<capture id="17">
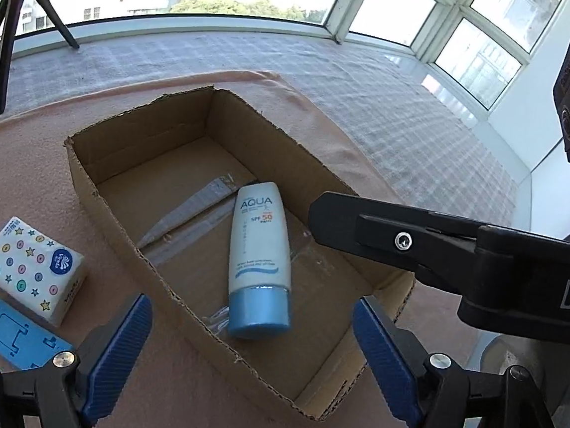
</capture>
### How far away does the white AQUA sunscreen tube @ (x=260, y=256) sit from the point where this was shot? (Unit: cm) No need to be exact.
23

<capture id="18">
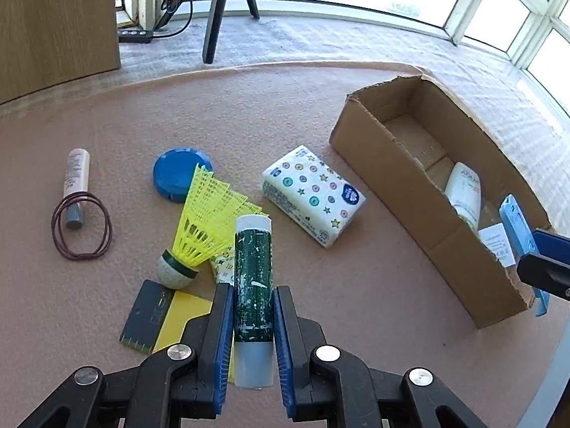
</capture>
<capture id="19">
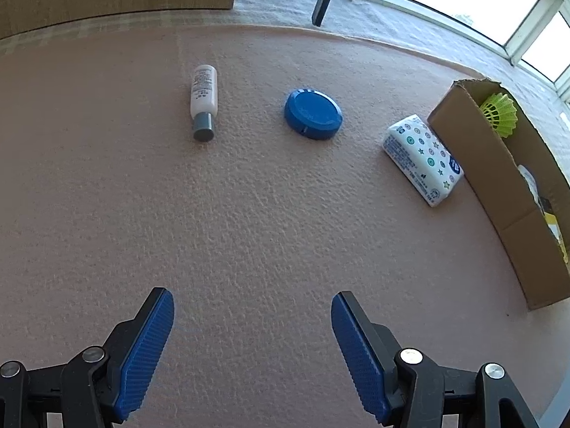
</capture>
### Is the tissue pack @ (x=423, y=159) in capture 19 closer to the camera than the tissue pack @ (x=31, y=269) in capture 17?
no

